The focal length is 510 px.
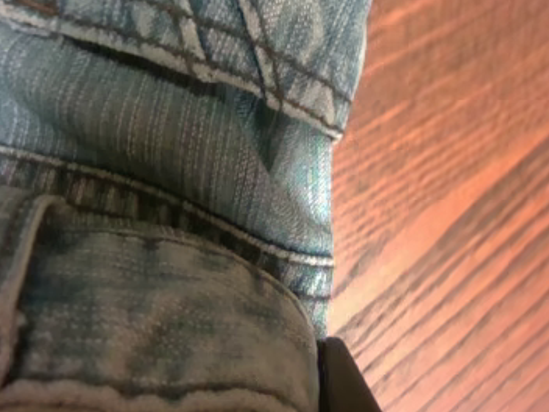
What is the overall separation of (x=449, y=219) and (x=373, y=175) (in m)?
0.03

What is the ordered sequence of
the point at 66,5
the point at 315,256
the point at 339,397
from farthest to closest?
the point at 315,256 → the point at 66,5 → the point at 339,397

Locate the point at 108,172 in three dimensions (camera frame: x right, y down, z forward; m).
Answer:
(-0.040, -0.008, 0.124)

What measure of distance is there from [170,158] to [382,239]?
2.47 inches

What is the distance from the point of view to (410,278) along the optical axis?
5.89 inches

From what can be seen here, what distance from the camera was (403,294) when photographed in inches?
5.91

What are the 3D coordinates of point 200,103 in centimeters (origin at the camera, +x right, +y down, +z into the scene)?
(-1.8, -2.5, 12.5)

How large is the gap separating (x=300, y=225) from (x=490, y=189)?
6.1 cm

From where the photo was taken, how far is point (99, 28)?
117mm

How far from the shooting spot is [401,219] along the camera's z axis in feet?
0.47

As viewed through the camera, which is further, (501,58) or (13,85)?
(501,58)

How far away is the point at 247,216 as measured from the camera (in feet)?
0.43

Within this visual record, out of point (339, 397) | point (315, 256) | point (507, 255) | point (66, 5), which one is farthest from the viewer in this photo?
point (507, 255)

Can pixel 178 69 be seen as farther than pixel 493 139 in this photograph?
No

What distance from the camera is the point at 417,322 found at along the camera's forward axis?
0.15 m

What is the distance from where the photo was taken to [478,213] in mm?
150

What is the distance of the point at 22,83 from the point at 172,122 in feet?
0.11

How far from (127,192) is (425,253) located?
0.280ft

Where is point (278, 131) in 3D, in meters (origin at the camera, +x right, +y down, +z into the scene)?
(0.001, -0.019, 0.131)

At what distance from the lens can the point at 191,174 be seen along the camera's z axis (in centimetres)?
12.7

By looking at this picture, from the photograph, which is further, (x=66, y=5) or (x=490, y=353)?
(x=490, y=353)

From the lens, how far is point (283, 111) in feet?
0.43

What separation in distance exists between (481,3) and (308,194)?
0.07 m
